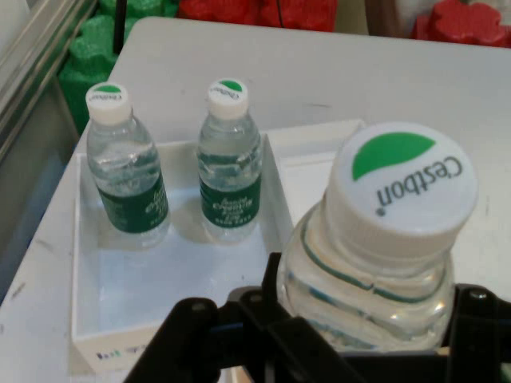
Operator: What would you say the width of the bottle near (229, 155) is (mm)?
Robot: Approx. 55 millimetres.
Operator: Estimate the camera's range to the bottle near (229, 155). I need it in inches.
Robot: Approx. 15.8 inches.
